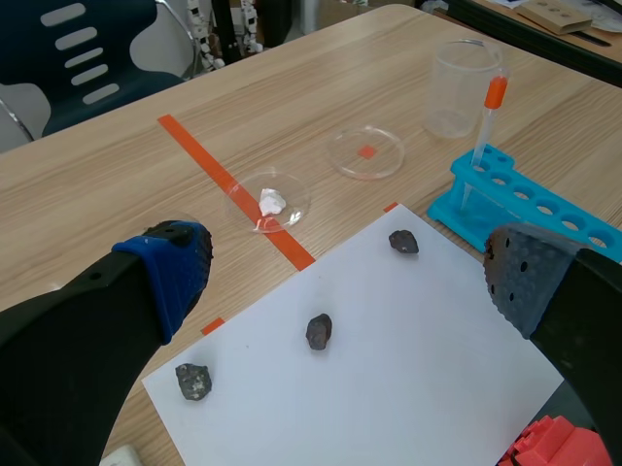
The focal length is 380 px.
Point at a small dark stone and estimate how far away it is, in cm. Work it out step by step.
Position in the image: (192, 378)
Edge pixels: (189, 363), (200, 399)
Span in the image = √((200 − 189)² + (399 − 363)²) = 38 px
Real span ≈ 2.8 cm
Depth = focal length × real span ÷ span in the image = 380 × 2.8 ÷ 38 = 28.0 cm
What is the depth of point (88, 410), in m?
0.072
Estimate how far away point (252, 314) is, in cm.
33.2
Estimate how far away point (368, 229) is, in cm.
39.0
